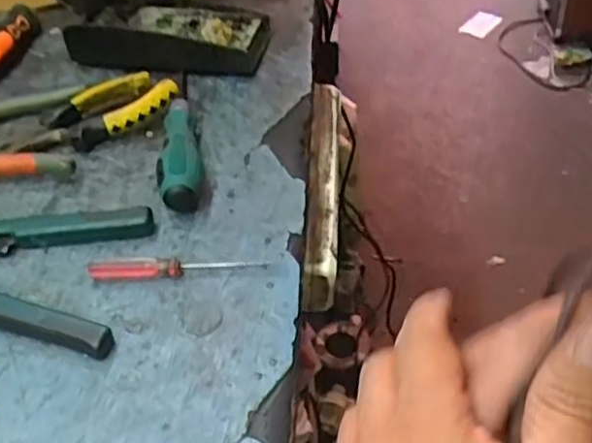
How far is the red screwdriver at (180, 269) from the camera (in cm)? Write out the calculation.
Opposite edges: (87, 267), (269, 267)
Actual size parallel to the image plane: about 11.4 cm
Size in pixels = 269 - 87 = 182 px
Focal length: about 710 px
Depth = focal length * actual size / size in pixels = 710 * 11.4 / 182 = 44.5 cm
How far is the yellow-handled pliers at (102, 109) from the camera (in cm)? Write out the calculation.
Opposite edges: (15, 152), (176, 80)
Actual size parallel to the image plane: about 13.5 cm
Size in pixels = sqrt((176 - 15)^2 + (152 - 80)^2) = 176 px
Depth = focal length * actual size / size in pixels = 710 * 13.5 / 176 = 54.5 cm
